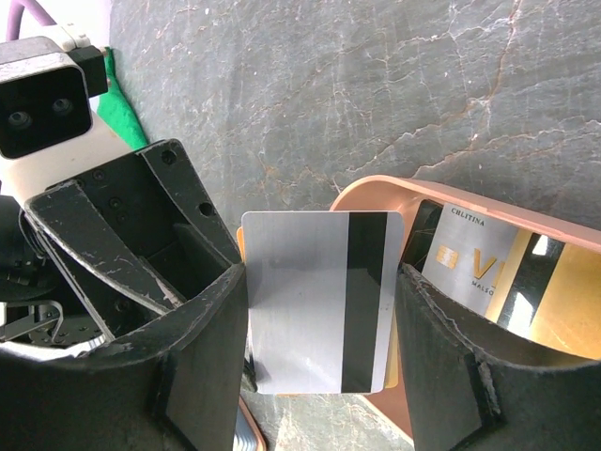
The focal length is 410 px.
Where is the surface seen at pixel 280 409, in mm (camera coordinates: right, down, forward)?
(-15, 144, 318)

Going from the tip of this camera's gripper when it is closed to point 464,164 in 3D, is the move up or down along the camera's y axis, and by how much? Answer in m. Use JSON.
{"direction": "up", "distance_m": 0.046}

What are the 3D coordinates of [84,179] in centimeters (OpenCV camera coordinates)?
(-10.0, -2.1, 19.5)

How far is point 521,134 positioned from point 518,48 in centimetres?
3.7

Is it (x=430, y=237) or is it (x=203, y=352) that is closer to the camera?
(x=203, y=352)

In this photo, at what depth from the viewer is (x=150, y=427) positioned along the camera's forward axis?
0.065 m

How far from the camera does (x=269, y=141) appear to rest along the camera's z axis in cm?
32.9

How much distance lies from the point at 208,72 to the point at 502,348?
413 mm

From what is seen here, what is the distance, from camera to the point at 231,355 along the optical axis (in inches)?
4.38

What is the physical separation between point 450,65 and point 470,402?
0.571 ft

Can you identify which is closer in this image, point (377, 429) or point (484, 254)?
point (484, 254)

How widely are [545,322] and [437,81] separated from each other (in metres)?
0.125

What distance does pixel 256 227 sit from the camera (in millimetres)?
139

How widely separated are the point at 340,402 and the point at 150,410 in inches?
8.69

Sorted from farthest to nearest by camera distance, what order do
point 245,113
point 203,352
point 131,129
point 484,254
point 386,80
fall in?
point 131,129 > point 245,113 > point 386,80 > point 484,254 > point 203,352

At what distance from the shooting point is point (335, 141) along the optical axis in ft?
0.866

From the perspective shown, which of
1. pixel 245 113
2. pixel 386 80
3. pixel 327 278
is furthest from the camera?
pixel 245 113

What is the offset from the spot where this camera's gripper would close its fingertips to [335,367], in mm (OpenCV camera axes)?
(5, 38, 8)

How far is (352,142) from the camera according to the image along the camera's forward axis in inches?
9.88

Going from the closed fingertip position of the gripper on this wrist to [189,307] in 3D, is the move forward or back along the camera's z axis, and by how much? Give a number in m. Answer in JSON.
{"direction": "back", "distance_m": 0.048}

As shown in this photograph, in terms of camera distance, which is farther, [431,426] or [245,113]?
[245,113]

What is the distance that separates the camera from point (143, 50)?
1.998ft

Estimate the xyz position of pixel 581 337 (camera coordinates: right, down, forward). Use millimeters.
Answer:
(102, 41, 139)

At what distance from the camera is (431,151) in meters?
0.204

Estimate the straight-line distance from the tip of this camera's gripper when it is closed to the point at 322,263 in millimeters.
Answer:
7

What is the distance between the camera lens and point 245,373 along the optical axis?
0.157 m

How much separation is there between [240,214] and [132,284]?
196 mm
